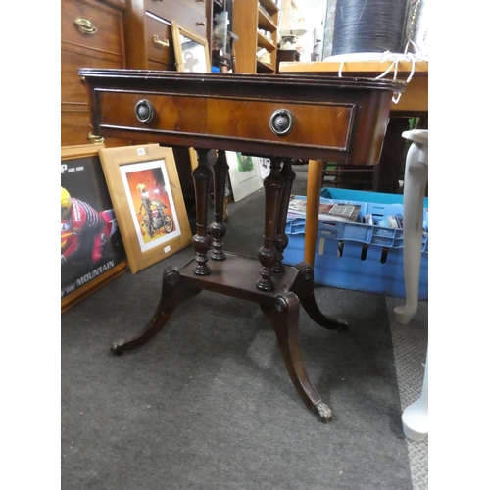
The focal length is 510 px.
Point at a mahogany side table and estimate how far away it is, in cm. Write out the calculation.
Pixel: (258, 133)
Edges: (220, 74), (319, 418)
Span in pixels = √((319 − 220)² + (418 − 74)²) = 358 px
Physical span ≈ 66.0 cm
Depth = focal length × physical span ÷ span in pixels = 510 × 66.0 ÷ 358 = 94.0 cm
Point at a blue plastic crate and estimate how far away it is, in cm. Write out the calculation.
Pixel: (359, 249)
Edges: (286, 233), (427, 264)
Span in pixels = √((427 − 286)² + (264 − 233)²) = 144 px
Physical span ≈ 44.0 cm
Depth = focal length × physical span ÷ span in pixels = 510 × 44.0 ÷ 144 = 155.8 cm
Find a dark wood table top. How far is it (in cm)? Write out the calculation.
Pixel: (246, 112)
Edges: (90, 100), (387, 121)
Span in pixels = √((387 − 90)² + (121 − 100)²) = 298 px
Physical span ≈ 51.3 cm
Depth = focal length × physical span ÷ span in pixels = 510 × 51.3 ÷ 298 = 87.8 cm
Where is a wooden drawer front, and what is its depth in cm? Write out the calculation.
Pixel: (233, 119)
Edges: (100, 107), (351, 128)
Span in pixels = √((351 − 100)² + (128 − 107)²) = 252 px
Physical span ≈ 44.1 cm
Depth = focal length × physical span ÷ span in pixels = 510 × 44.1 ÷ 252 = 89.2 cm
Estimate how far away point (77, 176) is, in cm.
142.3
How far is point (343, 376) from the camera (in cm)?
114.4
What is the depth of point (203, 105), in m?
0.909
